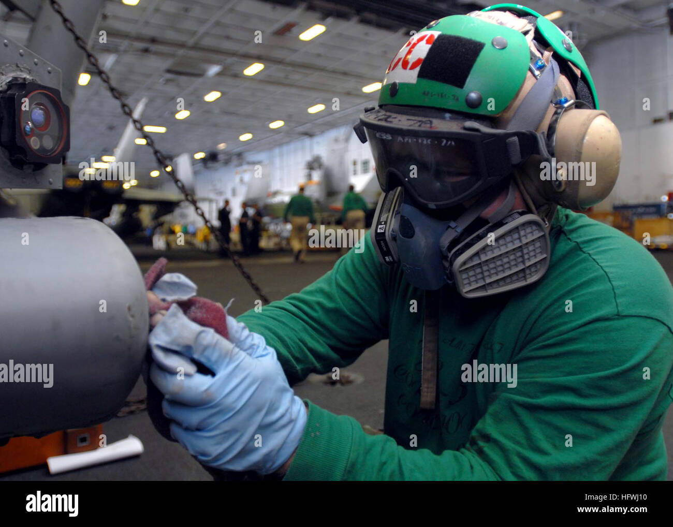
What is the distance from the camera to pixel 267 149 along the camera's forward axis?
99.9 ft

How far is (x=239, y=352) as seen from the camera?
72 centimetres

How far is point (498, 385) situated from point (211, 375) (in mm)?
548

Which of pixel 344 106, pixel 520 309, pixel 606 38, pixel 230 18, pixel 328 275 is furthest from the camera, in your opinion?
pixel 344 106

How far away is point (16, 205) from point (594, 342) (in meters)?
1.13

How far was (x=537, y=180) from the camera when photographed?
994 mm

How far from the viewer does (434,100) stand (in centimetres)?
95

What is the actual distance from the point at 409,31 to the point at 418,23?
3.44 m

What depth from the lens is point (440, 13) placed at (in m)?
6.46

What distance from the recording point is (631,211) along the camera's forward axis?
1460cm

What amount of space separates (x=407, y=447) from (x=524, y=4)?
1249cm

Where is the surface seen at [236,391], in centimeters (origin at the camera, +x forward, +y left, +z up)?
(70, 14, -18)

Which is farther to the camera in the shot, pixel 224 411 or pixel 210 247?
pixel 210 247

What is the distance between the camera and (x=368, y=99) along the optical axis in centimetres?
1944

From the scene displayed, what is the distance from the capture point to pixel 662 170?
14281 mm

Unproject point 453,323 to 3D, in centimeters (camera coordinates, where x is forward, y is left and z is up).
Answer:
(110, -26, -13)

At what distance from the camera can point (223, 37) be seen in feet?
44.0

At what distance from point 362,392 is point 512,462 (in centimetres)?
255

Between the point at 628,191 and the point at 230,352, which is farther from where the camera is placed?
the point at 628,191

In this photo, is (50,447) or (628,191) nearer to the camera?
(50,447)

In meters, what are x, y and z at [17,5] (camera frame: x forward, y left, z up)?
(2.51, 1.61, 1.30)

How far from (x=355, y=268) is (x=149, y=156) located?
113 feet

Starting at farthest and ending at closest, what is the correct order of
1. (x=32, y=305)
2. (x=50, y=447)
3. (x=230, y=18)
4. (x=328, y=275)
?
1. (x=230, y=18)
2. (x=50, y=447)
3. (x=328, y=275)
4. (x=32, y=305)
